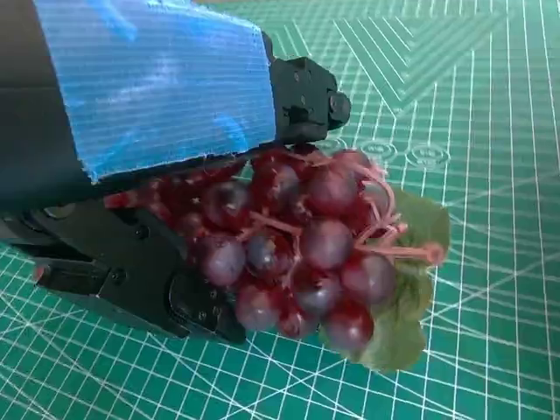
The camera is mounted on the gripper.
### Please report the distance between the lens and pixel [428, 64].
~22.2 centimeters

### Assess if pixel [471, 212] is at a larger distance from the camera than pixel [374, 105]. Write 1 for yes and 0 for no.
0

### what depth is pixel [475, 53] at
~22.0 centimeters

